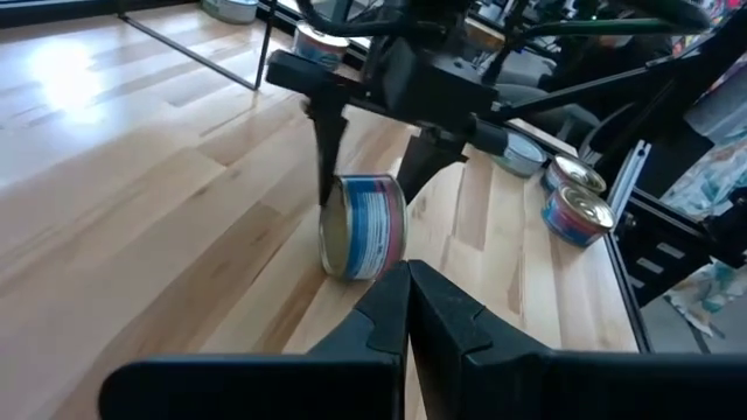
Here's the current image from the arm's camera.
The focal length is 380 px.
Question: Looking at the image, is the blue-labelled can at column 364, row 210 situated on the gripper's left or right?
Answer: left

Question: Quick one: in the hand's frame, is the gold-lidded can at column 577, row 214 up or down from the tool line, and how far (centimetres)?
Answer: The gripper's vertical error to the gold-lidded can at column 577, row 214, expressed in its own frame, is 10.6 cm down.

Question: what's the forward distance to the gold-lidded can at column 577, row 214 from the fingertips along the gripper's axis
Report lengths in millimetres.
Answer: 348 mm ahead.

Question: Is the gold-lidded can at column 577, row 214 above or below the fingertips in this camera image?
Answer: The gold-lidded can at column 577, row 214 appears above the fingertips in the camera image.

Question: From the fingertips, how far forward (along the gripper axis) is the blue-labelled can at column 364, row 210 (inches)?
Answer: About 5.9 in, forward only.

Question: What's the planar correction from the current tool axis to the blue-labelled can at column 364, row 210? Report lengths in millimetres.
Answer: Move 18 mm to the left and 31 mm down.

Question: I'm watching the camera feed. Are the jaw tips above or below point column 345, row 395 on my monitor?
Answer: The jaw tips appear above point column 345, row 395 in the image.

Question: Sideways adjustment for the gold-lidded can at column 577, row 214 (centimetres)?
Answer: Something like 24.1 cm to the right.

